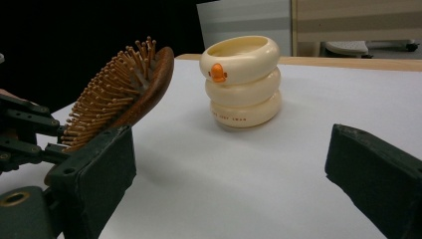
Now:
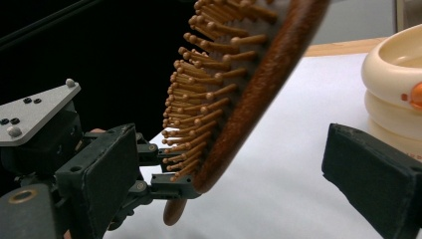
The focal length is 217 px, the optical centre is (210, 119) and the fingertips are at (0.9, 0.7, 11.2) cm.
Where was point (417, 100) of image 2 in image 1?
[213, 75]
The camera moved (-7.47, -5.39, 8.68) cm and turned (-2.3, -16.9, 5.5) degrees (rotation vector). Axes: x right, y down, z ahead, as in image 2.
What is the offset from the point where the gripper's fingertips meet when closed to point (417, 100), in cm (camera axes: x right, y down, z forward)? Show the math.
Same point in image 1: (213, 75)
Lens distortion: small
With the camera's turn undone = (213, 75) rotated by (2.3, 16.9, -5.5) degrees = (274, 60)
Shift in x = 274 - 417 = -143 px
Pixels from centre = 274 - 210 = 64 px
Depth = (focal length * move right - pixels from centre * move ahead) / shift = (217 * (-7.47) - 64 * 8.68) / (-143) = (-1620.99 - 555.52) / (-143) = -2176.51 / (-143) = 15.2 cm
Right of the camera = (x - centre x) * depth / focal length = (417 - 210) * 15.2 / 217 = 14.5 cm
Down from the camera = (y - centre y) * depth / focal length = (100 - 119) * 15.2 / 217 = -1.3 cm
From the fingertips = (right, down, depth) - fingertips = (14.5, -1.3, 15.2) - (0.9, 0.7, 11.2) = (13.6, -2.0, 4.0) cm
If I closed now, would that point be between the fingertips? no
